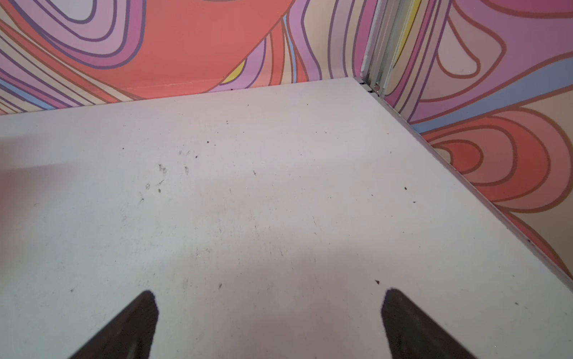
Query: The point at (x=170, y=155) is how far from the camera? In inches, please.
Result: 10.6 inches
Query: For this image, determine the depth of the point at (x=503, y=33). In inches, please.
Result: 10.4 inches
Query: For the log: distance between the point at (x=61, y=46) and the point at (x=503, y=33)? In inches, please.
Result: 21.5 inches
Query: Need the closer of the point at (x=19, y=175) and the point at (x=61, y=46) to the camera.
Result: the point at (x=19, y=175)
